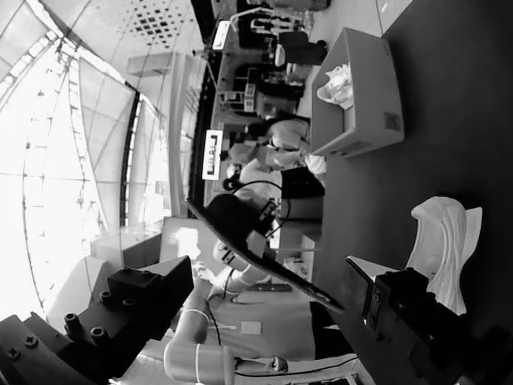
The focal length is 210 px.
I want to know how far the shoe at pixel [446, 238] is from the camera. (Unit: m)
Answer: 0.19 m
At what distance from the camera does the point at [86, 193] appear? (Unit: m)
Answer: 3.69 m
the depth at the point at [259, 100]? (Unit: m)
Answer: 5.13 m
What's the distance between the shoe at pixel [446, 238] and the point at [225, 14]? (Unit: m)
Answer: 7.06 m
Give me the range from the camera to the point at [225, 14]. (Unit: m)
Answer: 4.62 m
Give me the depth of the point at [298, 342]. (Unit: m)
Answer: 0.81 m
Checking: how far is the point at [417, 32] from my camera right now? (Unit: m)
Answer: 0.26 m
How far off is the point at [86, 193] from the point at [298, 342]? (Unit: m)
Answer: 5.06 m
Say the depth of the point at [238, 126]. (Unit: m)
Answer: 6.96 m
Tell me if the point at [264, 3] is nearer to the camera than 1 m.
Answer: No
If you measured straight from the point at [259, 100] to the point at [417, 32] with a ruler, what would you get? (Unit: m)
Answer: 5.27 m
